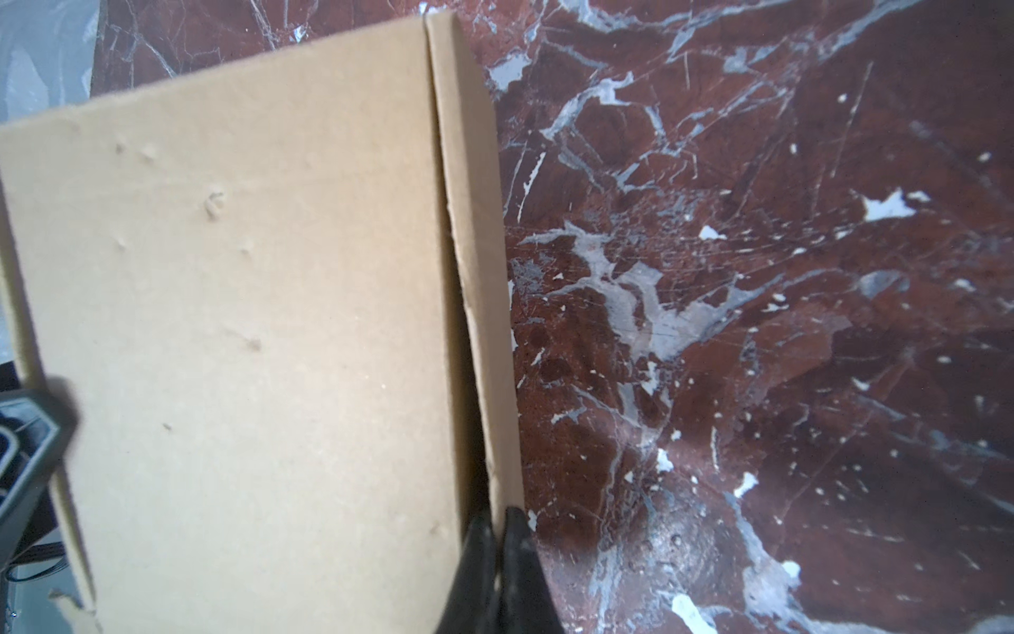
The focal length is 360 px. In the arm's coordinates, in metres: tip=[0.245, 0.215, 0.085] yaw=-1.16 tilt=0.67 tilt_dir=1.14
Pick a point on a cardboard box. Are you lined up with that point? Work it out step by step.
Cardboard box: at (255, 223)
Spot straight below the gripper: (575, 440)
Gap right in the picture ≈ -0.050 m
Gap up in the picture ≈ 0.072 m
Picture right, in the arm's axes = (cos(yaw), sin(yaw)) = (cos(-1.16), sin(-1.16)) = (0.399, -0.917)
Picture up, in the arm's axes = (-sin(yaw), cos(yaw)) = (0.917, 0.399)
Move = gap right × picture right + gap up × picture up = -0.050 × (0.399, -0.917) + 0.072 × (0.917, 0.399) = (0.046, 0.075) m
Target = tip + move = (0.245, 0.215) + (0.046, 0.075) = (0.291, 0.290) m
Distance to move = √(0.046² + 0.075²) = 0.088 m
Lined up (within 0.02 m)? 0.088 ≥ 0.02, so no
